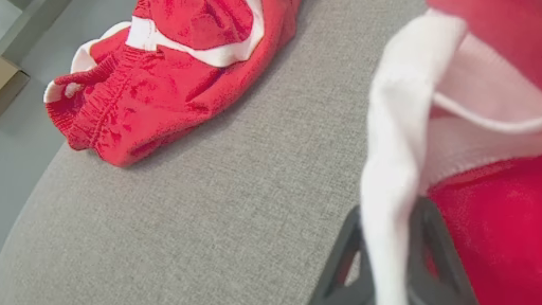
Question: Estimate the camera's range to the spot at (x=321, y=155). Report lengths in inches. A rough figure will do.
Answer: 8 inches.

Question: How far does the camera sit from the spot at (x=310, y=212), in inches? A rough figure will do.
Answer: 8 inches.

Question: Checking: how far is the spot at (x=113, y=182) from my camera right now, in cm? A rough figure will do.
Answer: 34 centimetres.

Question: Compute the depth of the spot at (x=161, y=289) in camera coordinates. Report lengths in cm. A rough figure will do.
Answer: 25 centimetres.

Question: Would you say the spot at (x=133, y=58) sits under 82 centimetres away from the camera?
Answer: Yep.

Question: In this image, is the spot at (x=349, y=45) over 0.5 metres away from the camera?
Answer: Nope.

